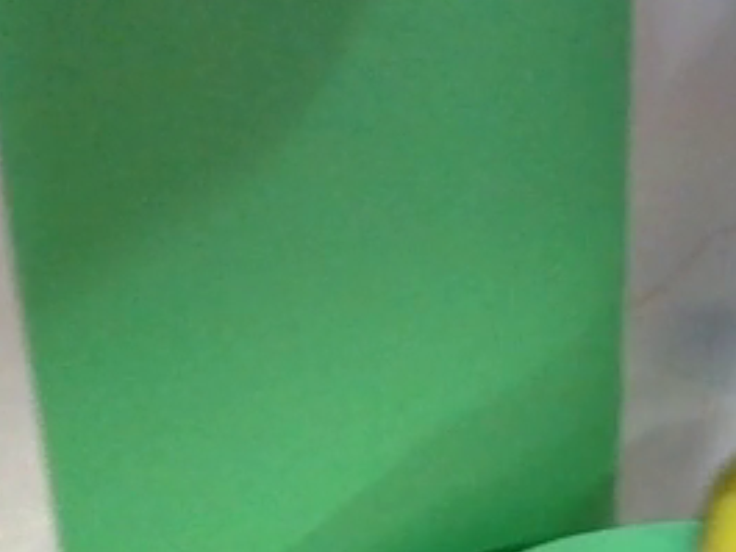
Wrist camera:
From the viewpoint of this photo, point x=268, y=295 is 12.2 cm away.
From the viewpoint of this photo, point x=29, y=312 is 9.9 cm away.
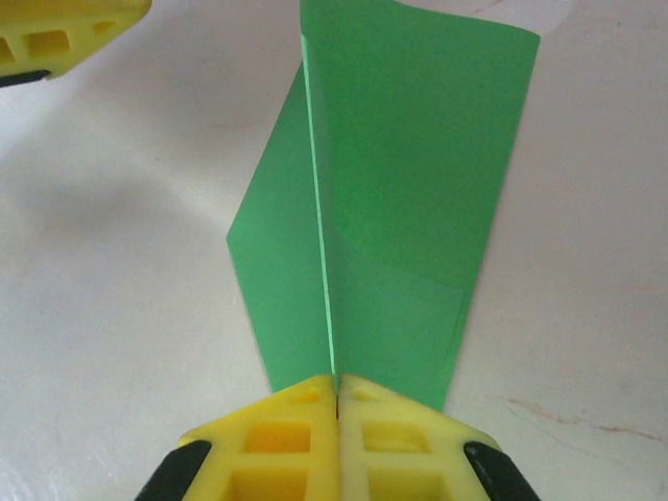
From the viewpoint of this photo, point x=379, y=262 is 13.7 cm away.
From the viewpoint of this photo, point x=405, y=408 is 7.5 cm away.
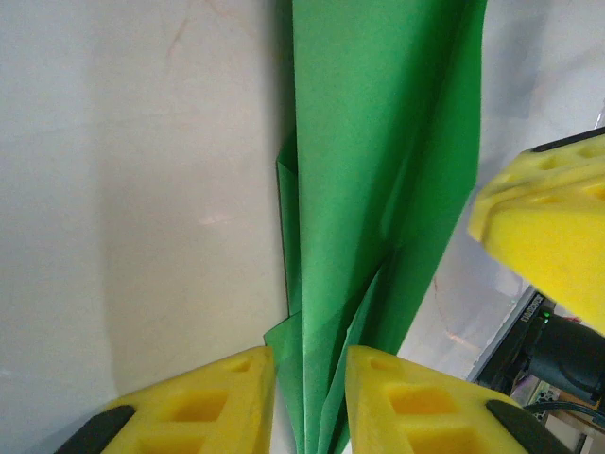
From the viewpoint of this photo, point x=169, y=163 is 6.0 cm away.
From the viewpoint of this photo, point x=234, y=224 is 7.4 cm away.
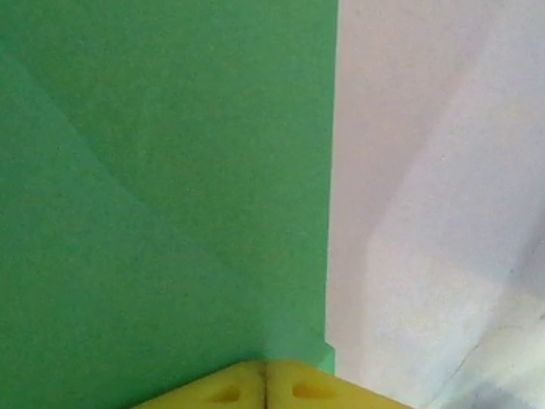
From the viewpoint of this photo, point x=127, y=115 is 6.4 cm away.
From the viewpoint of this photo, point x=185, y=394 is 8.0 cm away.
